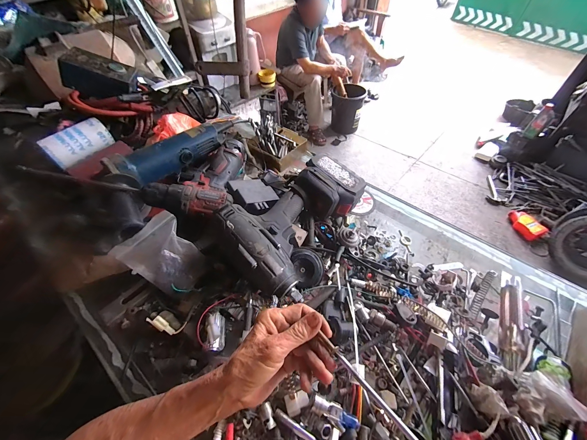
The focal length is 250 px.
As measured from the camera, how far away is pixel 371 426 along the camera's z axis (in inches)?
11.49

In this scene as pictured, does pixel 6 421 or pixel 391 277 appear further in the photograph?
pixel 6 421

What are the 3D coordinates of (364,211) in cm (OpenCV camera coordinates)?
(14.2, -1.7, 50.5)

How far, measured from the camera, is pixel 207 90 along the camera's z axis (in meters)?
0.665

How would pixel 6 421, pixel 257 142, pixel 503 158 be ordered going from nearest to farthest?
pixel 257 142
pixel 6 421
pixel 503 158

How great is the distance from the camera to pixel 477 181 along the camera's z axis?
202.0cm

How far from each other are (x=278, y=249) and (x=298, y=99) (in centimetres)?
245.1

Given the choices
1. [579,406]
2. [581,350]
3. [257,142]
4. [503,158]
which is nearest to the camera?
[579,406]

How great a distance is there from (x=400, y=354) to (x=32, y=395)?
113.8cm

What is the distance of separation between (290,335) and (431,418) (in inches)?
8.18

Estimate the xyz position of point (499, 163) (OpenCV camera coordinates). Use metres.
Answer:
(1.755, -0.484, 2.147)

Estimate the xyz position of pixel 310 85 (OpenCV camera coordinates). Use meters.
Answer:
(0.142, -1.103, 2.065)

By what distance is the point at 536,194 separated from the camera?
1.926 meters

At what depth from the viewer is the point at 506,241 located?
1.724 m

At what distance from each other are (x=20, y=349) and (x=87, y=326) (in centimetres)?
69.2

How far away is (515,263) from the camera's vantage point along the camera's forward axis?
43.5 cm

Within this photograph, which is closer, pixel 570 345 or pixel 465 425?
pixel 465 425

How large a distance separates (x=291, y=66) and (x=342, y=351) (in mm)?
2322

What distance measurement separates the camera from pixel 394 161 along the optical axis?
214.8cm

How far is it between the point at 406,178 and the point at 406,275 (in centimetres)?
184.3

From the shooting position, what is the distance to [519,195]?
1936 mm

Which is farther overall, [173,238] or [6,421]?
[6,421]

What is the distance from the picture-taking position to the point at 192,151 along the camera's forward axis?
496 mm
